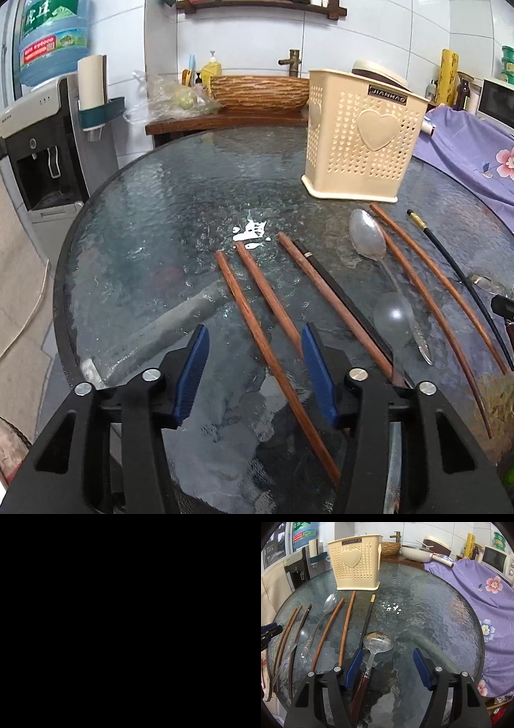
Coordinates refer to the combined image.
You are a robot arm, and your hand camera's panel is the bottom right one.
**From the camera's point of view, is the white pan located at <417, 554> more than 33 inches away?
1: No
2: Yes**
1

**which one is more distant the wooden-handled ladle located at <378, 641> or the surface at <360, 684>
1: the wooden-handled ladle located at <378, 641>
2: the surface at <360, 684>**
1

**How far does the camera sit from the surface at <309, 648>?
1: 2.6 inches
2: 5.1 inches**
2

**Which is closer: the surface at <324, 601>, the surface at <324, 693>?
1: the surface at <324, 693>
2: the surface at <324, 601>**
1

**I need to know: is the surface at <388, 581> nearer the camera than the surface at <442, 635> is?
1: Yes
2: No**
2

